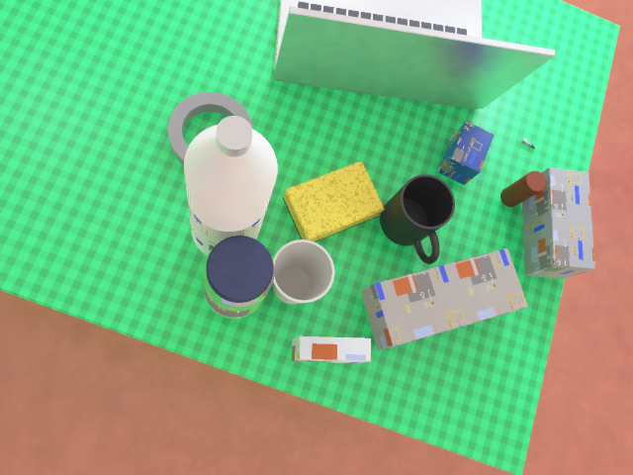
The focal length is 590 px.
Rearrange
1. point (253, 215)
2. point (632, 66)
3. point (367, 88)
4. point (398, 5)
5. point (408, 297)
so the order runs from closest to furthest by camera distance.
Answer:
point (253, 215) → point (408, 297) → point (367, 88) → point (398, 5) → point (632, 66)

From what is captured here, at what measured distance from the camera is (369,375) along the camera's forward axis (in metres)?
0.767

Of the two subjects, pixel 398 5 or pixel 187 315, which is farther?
pixel 398 5

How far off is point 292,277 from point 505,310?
0.277 metres

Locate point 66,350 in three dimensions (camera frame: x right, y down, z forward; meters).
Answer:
(-0.547, 0.248, 1.290)

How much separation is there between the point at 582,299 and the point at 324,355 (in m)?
1.081

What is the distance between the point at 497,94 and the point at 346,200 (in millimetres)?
264

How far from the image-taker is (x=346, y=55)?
74.0cm

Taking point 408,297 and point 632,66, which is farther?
point 632,66

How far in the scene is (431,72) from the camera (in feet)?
2.522

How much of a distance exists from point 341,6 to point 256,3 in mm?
126

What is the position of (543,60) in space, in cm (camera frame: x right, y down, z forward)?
(27.3, -21.2, 70.7)

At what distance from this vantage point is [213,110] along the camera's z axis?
81.1 centimetres

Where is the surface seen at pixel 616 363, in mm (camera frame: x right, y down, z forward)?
(769, 323, 1510)

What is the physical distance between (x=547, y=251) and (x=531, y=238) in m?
0.047

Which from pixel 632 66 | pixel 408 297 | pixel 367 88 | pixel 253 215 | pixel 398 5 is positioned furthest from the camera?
pixel 632 66

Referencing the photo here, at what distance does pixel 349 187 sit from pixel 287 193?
84 mm

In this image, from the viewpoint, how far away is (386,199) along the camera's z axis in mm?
830

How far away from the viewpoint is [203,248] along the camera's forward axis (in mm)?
741

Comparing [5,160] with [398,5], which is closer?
[5,160]

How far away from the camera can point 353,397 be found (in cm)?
75.6

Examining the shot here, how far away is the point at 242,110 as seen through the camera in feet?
2.619

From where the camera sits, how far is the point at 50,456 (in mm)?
1236
